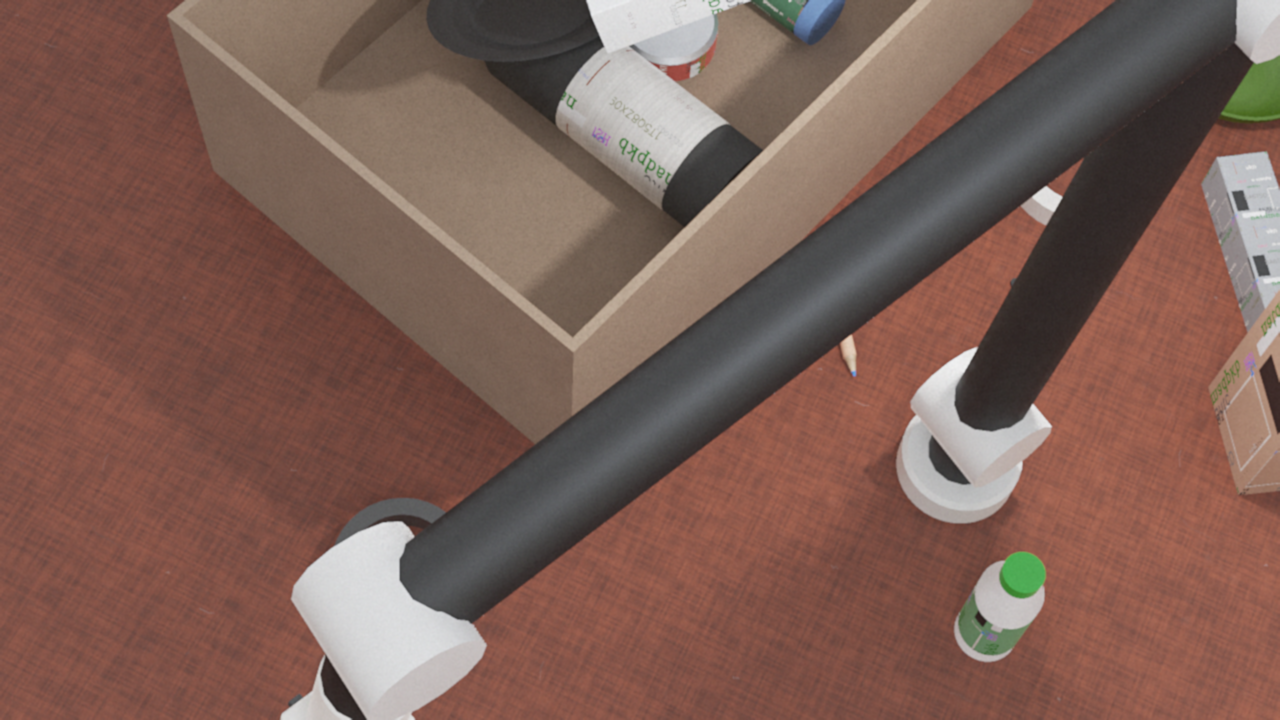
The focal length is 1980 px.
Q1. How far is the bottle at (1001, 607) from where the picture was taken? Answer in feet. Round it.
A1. ~5 feet

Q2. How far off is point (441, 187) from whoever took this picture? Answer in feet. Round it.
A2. ~5 feet

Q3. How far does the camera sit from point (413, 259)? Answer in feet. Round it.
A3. ~5 feet

